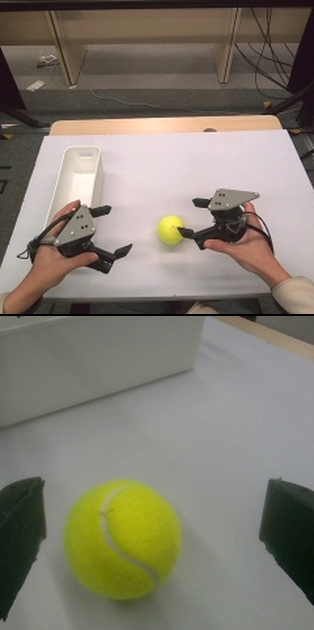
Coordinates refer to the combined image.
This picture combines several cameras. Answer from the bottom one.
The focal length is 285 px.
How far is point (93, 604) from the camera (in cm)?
17.3
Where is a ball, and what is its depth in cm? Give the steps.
Position in the image: (123, 538)
Opposite edges: (95, 592), (148, 486)
Apparent size = sqrt((148 - 95)^2 + (592 - 486)^2) = 119 px
True size ≈ 6.0 cm
Depth = focal length * true size / apparent size = 285 * 6.0 / 119 = 14.4 cm
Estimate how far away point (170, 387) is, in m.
0.342
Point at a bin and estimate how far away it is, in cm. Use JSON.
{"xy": [65, 370], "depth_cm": 27.9}
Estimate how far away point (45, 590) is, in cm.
18.0
